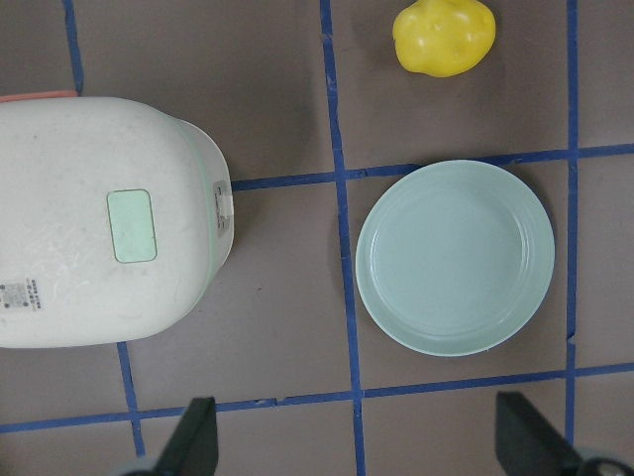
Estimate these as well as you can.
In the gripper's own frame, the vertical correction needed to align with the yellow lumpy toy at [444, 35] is 8 in up.
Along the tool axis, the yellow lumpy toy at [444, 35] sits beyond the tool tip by 10 in.
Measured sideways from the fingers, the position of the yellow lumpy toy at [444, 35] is 4 in to the right.
